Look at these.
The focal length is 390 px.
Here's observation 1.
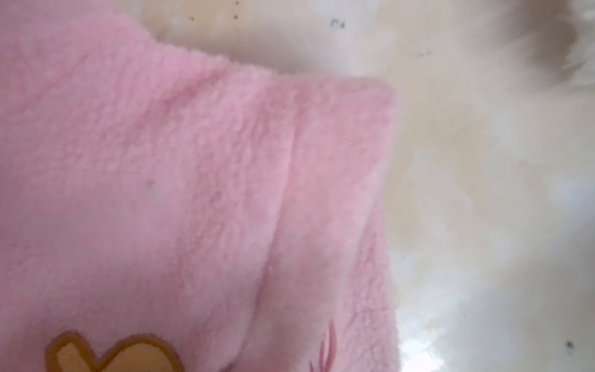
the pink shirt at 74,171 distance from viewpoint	0.071m
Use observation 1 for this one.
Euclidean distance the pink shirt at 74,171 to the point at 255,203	0.038m
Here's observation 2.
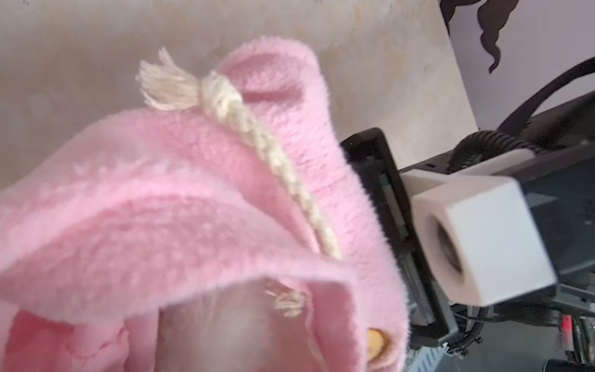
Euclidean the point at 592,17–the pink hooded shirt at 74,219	0.730m
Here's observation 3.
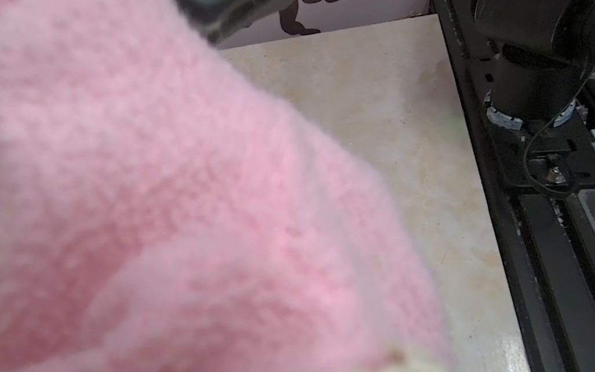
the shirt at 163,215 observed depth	0.046m
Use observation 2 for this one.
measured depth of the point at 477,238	0.121m
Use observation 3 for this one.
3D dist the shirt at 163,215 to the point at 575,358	0.323m
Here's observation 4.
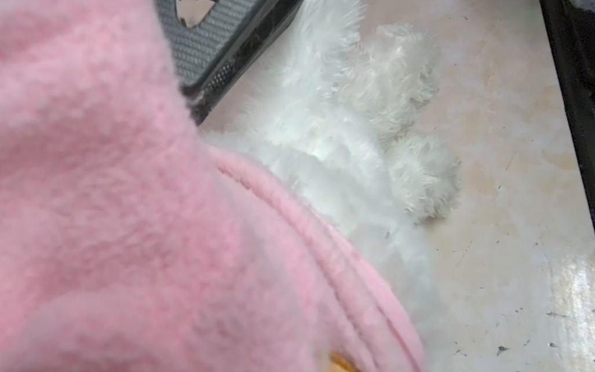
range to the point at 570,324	0.266m
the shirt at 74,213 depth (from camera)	0.044m
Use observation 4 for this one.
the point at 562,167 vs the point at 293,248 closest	the point at 293,248
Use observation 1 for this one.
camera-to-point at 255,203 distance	0.082m
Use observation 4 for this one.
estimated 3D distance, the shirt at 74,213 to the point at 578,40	0.428m
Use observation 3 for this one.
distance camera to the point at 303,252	0.050m
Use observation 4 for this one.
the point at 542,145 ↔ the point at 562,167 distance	0.021m
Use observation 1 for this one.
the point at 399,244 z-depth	0.107m
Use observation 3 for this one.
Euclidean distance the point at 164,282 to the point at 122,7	0.035m
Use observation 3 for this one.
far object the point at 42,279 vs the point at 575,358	the point at 575,358
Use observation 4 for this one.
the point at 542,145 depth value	0.339m
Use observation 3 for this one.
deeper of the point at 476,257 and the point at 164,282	the point at 476,257
